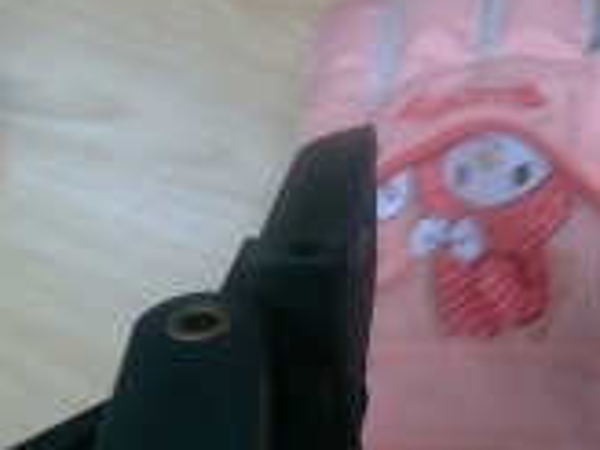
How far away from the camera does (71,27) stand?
0.253 meters

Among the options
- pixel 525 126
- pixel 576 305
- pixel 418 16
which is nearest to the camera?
pixel 576 305

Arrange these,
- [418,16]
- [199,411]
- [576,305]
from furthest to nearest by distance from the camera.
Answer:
[418,16] → [576,305] → [199,411]

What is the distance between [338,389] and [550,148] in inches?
4.10

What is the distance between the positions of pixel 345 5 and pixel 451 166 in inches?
3.08

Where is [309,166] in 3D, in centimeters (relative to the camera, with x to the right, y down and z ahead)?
(0.1, -0.7, 9.3)

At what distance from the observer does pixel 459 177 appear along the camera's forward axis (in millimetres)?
168

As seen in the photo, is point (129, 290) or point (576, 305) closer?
point (576, 305)

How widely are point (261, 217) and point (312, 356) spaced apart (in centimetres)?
14.2

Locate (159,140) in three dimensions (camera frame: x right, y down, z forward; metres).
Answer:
(-0.039, -0.024, 0.232)

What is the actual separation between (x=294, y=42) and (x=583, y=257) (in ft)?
0.413

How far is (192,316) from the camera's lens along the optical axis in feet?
0.241

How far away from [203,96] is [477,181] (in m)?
0.101

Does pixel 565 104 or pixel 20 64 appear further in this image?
pixel 20 64

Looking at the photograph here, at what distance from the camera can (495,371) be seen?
141 mm

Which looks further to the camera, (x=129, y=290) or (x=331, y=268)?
(x=129, y=290)

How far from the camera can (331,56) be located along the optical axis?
208mm

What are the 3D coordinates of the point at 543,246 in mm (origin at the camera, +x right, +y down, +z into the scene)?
(48, 4, 153)

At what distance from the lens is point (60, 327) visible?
21.0cm

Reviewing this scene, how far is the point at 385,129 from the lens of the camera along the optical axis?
17.9 centimetres

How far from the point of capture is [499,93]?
0.563 ft

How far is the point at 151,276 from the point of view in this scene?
213 mm
